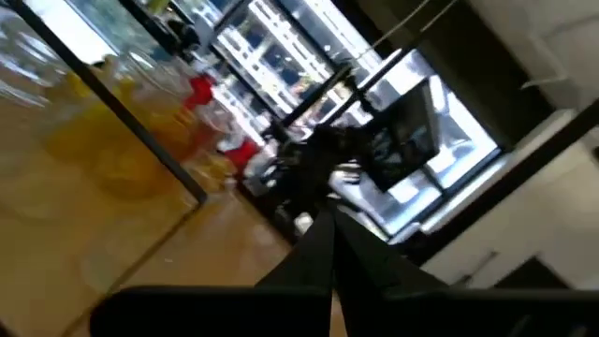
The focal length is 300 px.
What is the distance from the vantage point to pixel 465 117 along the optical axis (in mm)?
2747

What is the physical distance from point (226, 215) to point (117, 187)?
0.944ft

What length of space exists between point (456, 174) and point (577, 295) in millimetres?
3096

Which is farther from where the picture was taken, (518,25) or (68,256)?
(518,25)

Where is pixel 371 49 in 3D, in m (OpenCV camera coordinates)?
(0.597, -1.059, 2.610)

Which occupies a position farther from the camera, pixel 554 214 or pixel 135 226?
pixel 554 214

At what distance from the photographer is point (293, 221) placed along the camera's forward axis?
0.792 m

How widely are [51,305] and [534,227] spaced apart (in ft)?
10.917

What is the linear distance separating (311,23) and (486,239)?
2419mm

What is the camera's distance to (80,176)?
29.7 centimetres

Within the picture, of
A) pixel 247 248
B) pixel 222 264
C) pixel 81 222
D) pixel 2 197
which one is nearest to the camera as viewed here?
pixel 2 197

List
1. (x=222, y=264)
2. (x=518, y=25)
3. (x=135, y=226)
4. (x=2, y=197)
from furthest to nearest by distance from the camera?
(x=518, y=25), (x=222, y=264), (x=135, y=226), (x=2, y=197)

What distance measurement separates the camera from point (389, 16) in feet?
8.603

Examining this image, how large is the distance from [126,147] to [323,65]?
240.6 cm

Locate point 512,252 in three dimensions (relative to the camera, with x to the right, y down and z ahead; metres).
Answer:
(1.878, 0.720, 2.676)

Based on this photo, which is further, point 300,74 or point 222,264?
point 300,74

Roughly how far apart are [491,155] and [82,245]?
3.157m

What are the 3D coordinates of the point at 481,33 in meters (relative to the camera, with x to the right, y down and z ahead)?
(1.585, -1.222, 2.648)

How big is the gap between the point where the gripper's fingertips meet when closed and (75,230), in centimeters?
25.1

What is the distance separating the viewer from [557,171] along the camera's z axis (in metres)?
2.600

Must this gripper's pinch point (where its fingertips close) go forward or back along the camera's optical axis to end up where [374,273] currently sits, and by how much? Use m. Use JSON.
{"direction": "back", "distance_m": 0.046}

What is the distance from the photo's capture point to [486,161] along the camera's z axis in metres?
2.772

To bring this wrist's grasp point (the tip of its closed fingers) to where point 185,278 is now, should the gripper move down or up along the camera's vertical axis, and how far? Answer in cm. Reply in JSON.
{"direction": "down", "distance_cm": 11.4}

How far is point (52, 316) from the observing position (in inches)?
7.94

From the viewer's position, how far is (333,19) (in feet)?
8.222

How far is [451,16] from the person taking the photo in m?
2.640

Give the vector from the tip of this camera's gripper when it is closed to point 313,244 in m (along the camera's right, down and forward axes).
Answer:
(-0.007, -0.001, -0.033)
